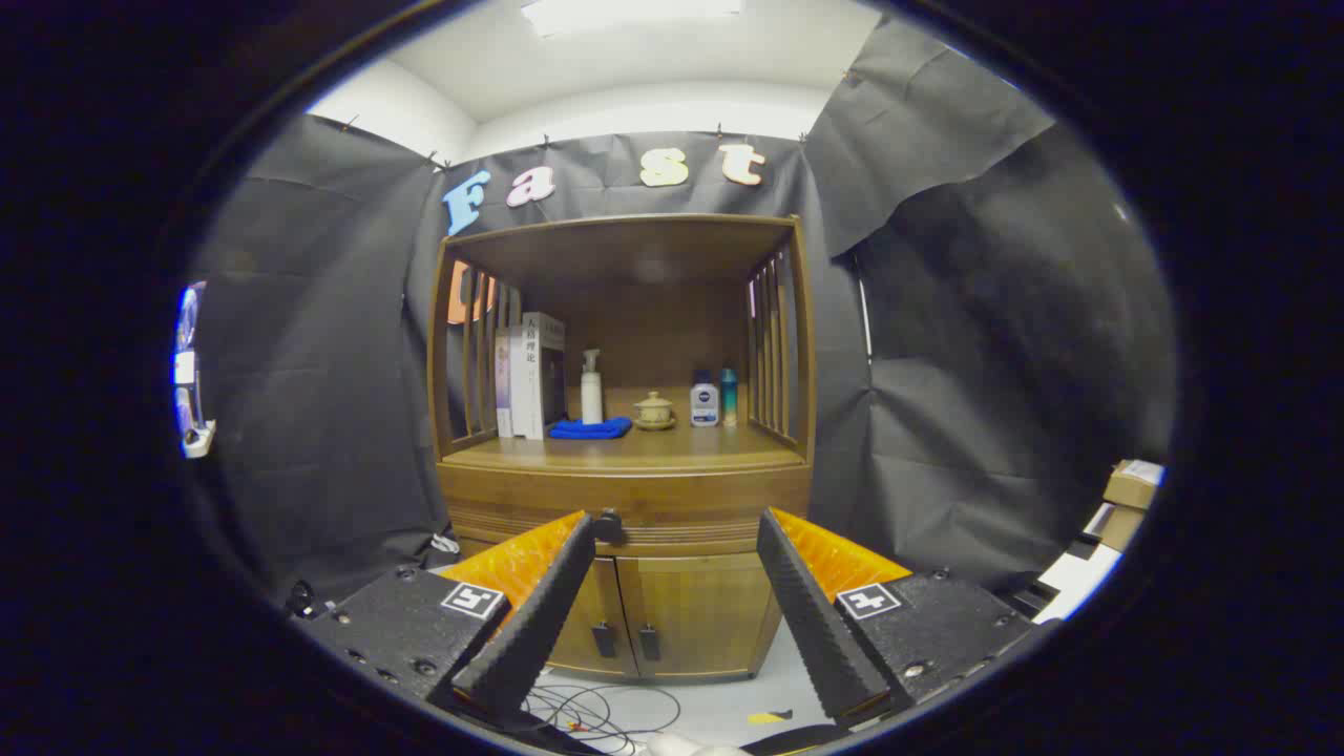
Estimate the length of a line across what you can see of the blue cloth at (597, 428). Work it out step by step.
True size ≈ 15.5 cm
Opposite edges: (550, 432), (630, 426)
Size in pixels = sqrt((630 - 550)^2 + (432 - 426)^2) = 80 px
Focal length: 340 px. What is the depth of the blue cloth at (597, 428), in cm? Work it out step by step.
Depth = focal length * true size / size in pixels = 340 * 15.5 / 80 = 65.9 cm
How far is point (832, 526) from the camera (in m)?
0.94
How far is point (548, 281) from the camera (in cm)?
67.4
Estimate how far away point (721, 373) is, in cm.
73.5
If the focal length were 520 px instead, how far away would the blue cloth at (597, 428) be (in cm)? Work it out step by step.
Depth = focal length * true size / size in pixels = 520 * 15.5 / 80 = 100.8 cm
